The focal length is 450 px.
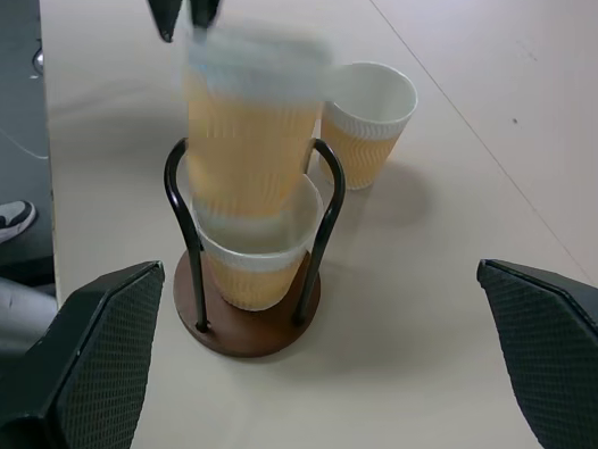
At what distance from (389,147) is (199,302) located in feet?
0.620

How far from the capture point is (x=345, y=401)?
29.1cm

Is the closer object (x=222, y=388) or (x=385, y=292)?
(x=222, y=388)

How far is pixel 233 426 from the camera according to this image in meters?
0.273

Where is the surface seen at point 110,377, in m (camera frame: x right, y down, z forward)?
(-0.030, 0.025, 0.070)

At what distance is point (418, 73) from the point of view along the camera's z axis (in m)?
0.503

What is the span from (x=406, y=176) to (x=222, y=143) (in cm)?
25.6

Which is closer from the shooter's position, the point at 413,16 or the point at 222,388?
the point at 222,388

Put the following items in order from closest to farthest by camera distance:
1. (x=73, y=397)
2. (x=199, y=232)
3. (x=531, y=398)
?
1. (x=73, y=397)
2. (x=531, y=398)
3. (x=199, y=232)

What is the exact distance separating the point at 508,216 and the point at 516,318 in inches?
13.53

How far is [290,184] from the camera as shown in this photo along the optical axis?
0.716 feet

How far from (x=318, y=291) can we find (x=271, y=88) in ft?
0.614

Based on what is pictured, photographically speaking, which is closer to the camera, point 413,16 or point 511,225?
point 511,225

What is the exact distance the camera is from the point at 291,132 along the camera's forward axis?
0.188 metres

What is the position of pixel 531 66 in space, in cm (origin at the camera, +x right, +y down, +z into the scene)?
(27.6, -18.8, 54.6)

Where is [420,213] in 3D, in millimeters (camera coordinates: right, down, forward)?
(103, -10, 389)

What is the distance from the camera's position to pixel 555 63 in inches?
22.00

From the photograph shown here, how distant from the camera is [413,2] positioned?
59.5cm

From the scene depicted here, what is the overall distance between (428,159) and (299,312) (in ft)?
0.705

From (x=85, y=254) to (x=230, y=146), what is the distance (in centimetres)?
19.3

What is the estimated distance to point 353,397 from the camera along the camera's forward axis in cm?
29.3

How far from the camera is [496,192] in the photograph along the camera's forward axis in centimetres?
41.7

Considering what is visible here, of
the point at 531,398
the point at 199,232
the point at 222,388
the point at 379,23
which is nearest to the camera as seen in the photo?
the point at 531,398
